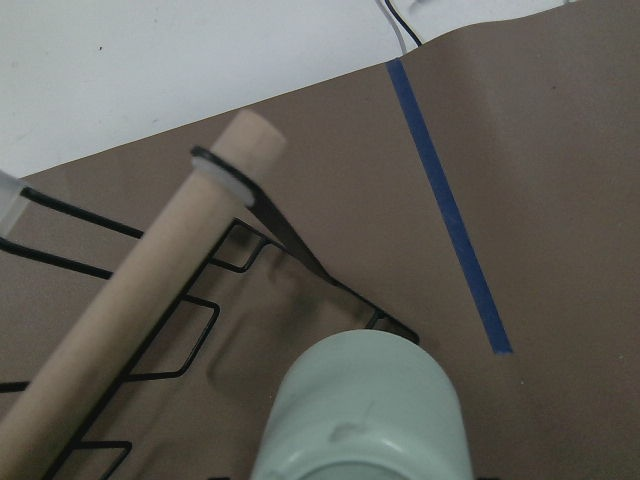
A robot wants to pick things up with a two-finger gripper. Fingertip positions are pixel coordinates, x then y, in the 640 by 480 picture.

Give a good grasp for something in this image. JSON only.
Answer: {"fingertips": [[183, 286], [241, 343]]}

